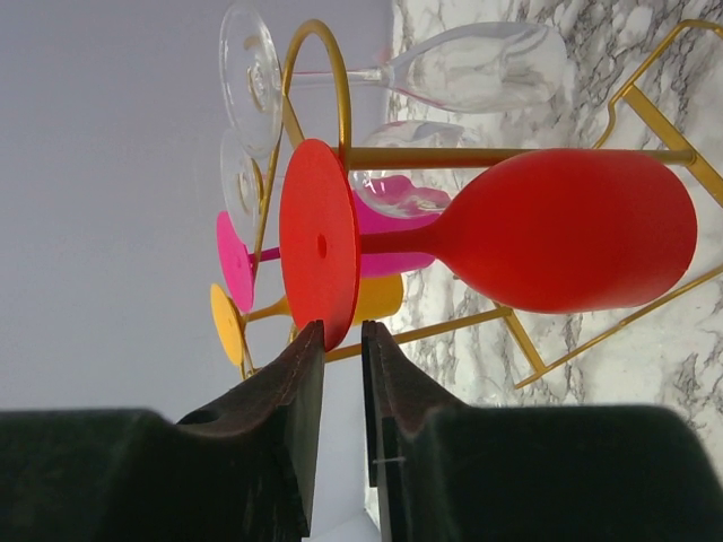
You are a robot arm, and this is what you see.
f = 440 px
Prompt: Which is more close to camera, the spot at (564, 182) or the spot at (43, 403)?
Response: spot at (564, 182)

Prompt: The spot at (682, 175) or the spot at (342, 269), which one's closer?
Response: spot at (342, 269)

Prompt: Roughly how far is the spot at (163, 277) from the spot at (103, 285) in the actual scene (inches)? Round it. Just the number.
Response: 3

